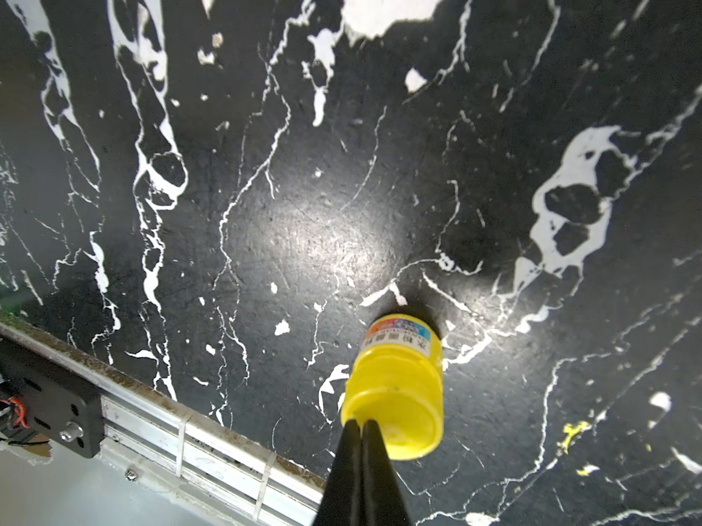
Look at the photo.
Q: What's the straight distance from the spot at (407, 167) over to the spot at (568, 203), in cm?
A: 5.2
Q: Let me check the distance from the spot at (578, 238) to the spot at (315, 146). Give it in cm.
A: 9.4
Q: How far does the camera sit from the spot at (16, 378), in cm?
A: 21.3
